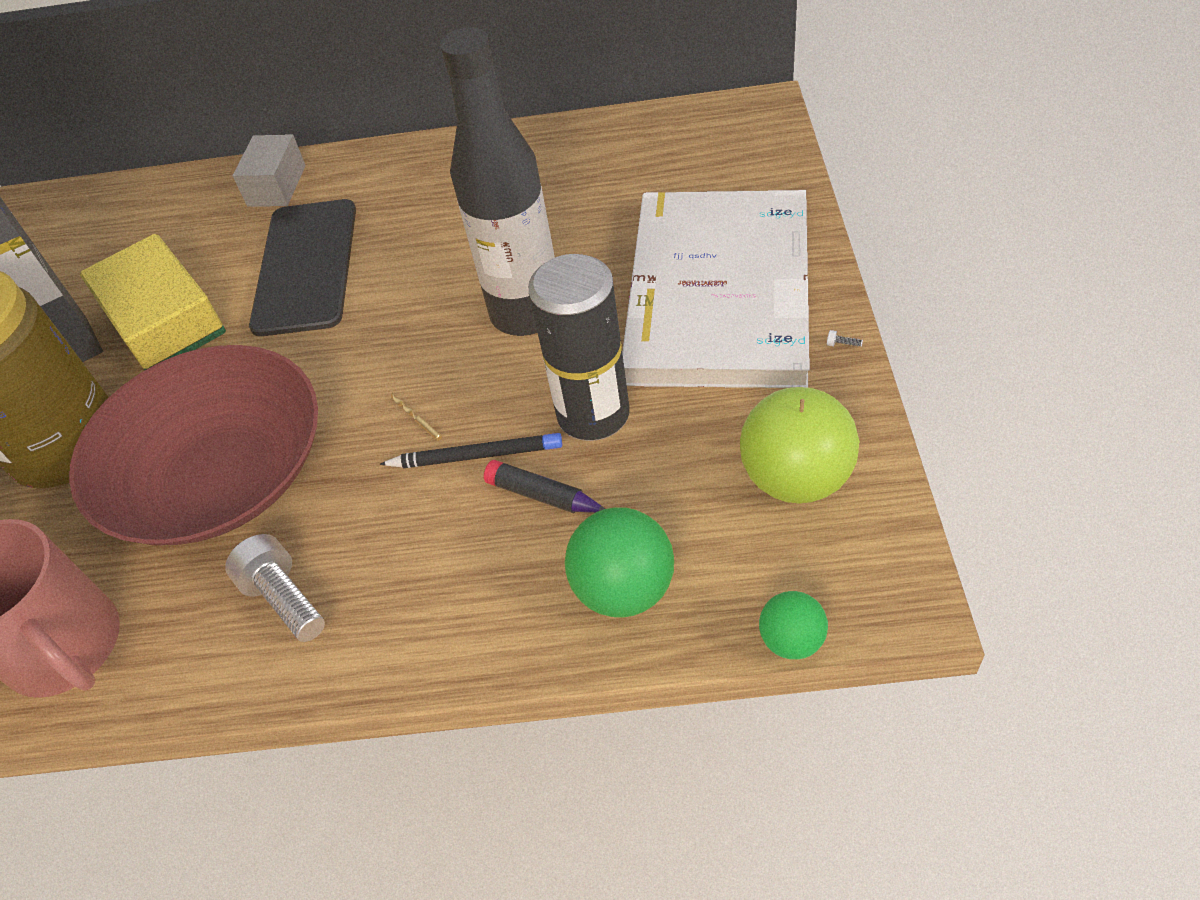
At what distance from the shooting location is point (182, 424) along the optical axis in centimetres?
76.2

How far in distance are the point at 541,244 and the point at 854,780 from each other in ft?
2.885

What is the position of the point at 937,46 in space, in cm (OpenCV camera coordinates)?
(74.3, -88.8, 224.3)

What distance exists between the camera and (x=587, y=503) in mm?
674

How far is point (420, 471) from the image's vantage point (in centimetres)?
72.2

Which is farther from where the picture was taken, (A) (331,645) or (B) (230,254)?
(B) (230,254)

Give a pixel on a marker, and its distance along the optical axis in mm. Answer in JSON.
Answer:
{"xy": [539, 488], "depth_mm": 682}

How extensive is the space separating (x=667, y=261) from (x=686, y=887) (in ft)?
2.673

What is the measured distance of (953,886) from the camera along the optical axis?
3.971ft

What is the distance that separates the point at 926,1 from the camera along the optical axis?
7.726 feet

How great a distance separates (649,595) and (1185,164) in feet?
5.979

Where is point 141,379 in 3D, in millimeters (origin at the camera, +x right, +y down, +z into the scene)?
(-337, -52, 749)

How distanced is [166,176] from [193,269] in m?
0.150

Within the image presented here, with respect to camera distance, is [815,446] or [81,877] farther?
[81,877]

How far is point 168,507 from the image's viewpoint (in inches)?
28.39

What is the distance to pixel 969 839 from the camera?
1.240 metres

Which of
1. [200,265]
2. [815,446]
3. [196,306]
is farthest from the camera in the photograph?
[200,265]

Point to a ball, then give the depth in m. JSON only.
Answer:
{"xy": [619, 562], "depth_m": 0.587}

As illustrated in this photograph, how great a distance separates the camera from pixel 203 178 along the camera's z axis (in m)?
0.964
